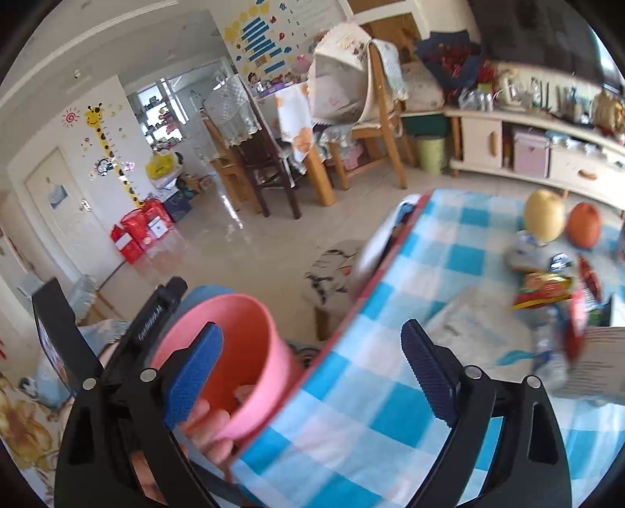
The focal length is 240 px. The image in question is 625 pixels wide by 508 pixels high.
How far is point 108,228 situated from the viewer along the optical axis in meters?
2.216

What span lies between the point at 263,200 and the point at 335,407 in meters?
1.593

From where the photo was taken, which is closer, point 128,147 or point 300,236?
point 300,236

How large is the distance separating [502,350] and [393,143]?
4.242 ft

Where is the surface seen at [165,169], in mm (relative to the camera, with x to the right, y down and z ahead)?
(-1890, -1125, 2474)

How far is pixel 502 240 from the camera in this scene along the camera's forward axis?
296 mm

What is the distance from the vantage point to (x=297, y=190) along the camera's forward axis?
6.128ft

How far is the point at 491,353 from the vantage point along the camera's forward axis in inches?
7.26

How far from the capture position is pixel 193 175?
10.163 ft

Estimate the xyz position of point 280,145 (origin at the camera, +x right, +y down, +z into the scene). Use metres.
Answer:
(-0.192, -0.641, 1.247)

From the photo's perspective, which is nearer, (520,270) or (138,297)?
(520,270)

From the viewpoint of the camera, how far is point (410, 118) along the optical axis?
1254mm

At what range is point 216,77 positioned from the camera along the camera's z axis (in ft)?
11.847

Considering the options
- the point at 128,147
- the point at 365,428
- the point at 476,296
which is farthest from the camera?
the point at 128,147

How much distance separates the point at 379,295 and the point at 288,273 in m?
0.889

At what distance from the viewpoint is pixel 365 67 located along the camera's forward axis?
3.048 feet

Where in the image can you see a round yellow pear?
[544,215]

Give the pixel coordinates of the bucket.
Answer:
(258, 375)

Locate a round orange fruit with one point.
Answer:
[584, 224]

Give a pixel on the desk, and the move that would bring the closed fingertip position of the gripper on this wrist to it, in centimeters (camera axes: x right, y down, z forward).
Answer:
(390, 351), offset (8.5, 6.8, 11.7)

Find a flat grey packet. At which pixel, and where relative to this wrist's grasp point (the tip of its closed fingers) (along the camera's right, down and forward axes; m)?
(465, 316), offset (0.171, 0.030, 0.101)

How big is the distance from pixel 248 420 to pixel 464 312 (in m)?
0.266
